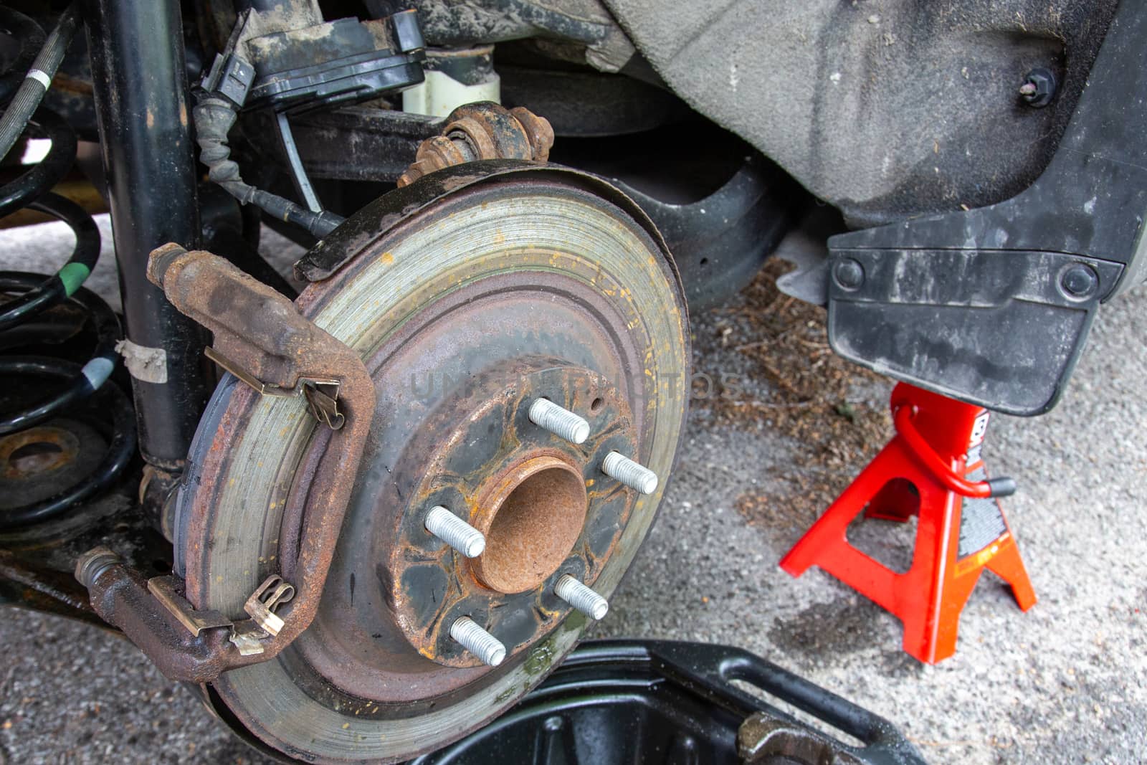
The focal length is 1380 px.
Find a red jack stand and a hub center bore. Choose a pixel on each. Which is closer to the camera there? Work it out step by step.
Red jack stand: at (942, 528), depth ≈ 98.9 cm
Hub center bore: at (530, 523), depth ≈ 67.3 cm
Depths: 67.3 < 98.9
Closer: hub center bore
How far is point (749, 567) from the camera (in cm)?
105.3
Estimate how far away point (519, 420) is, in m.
0.625
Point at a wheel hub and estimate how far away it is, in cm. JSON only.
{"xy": [507, 507], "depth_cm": 67.8}
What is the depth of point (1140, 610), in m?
1.051
